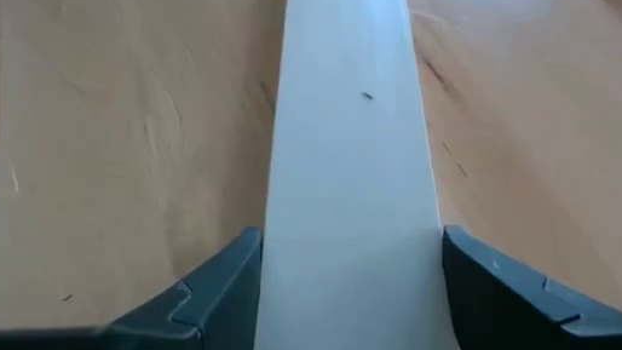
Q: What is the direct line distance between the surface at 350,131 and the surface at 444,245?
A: Straight line: 4.4 cm.
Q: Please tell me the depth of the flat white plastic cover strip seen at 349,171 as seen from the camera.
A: 11.4 cm from the camera.
